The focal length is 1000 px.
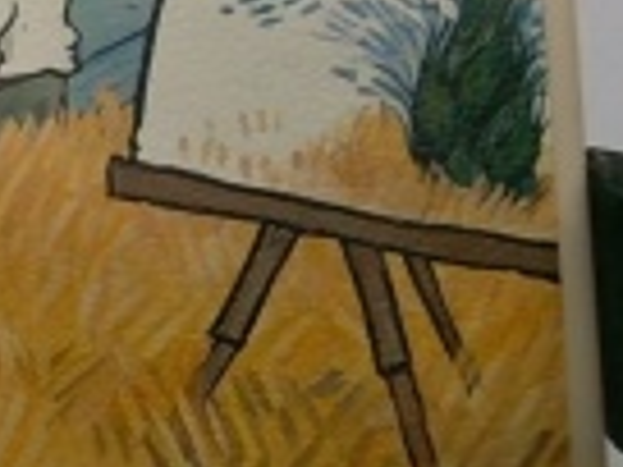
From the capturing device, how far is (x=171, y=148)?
0.080 metres

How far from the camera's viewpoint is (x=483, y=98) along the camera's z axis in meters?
0.087

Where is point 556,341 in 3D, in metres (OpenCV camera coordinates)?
(0.019, 0.008, 0.087)

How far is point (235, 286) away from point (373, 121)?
0.058 feet

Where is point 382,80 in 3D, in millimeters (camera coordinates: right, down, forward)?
(6, -13, 85)

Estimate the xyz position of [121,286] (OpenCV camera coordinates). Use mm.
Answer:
(-15, 4, 78)

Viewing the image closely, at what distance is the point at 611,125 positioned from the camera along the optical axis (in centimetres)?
23.9

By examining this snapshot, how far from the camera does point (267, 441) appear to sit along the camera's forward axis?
8.0 centimetres

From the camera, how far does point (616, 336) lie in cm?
9.1

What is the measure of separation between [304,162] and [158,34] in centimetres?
1.6

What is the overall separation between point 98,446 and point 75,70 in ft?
0.098

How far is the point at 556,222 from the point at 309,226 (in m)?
0.020

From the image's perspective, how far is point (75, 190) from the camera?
7.8 centimetres

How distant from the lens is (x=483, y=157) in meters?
0.087

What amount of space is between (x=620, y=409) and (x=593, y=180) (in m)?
0.019

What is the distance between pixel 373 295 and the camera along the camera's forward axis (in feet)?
0.273

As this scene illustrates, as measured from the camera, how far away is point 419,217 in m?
0.085

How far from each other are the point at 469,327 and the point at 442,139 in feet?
0.050
